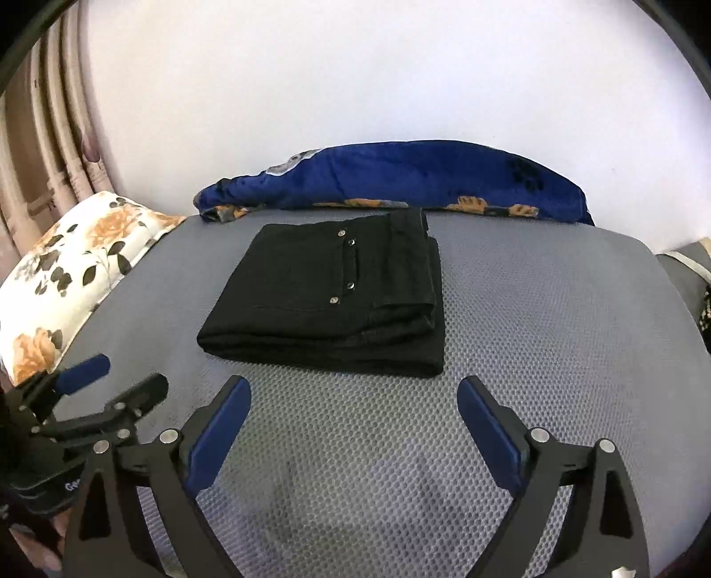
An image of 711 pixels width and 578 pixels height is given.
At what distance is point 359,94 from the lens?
436 millimetres

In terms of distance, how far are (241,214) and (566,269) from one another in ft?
2.144

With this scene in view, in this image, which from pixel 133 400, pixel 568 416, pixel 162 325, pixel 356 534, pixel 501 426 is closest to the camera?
pixel 501 426

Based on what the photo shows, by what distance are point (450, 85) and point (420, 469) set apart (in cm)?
60.0

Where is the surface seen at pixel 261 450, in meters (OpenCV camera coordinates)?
(-0.084, 0.133, 0.211)

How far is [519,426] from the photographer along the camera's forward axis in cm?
7.4

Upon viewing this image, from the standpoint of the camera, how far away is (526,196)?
0.396 metres

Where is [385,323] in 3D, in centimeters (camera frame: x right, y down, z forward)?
(2.9, 2.0, 25.9)

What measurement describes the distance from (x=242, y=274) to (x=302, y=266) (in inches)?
3.33

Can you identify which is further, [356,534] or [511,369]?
[511,369]

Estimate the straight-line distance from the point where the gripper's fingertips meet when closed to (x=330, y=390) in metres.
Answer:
0.134

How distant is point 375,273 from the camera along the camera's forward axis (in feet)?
0.980

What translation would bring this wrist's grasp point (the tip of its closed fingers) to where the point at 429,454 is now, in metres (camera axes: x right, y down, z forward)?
(0.061, 0.088, 0.066)

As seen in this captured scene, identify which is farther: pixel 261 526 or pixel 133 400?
pixel 261 526

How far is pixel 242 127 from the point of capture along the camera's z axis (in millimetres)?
525

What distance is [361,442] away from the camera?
21.2 cm

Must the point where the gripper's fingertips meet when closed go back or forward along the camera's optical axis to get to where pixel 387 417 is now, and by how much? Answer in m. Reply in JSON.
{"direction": "forward", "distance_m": 0.096}

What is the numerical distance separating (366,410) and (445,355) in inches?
3.78

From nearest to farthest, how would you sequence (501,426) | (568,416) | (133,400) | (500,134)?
(501,426), (133,400), (568,416), (500,134)

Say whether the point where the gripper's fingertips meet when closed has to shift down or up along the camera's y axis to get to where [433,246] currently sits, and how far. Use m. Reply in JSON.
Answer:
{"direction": "up", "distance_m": 0.112}

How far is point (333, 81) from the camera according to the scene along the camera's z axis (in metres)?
0.427

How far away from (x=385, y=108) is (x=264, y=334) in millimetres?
480

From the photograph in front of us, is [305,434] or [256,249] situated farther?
[256,249]

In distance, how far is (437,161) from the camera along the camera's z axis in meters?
0.418

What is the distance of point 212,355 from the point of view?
29.3cm

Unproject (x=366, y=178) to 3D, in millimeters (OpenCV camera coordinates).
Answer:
(22, -221, 454)
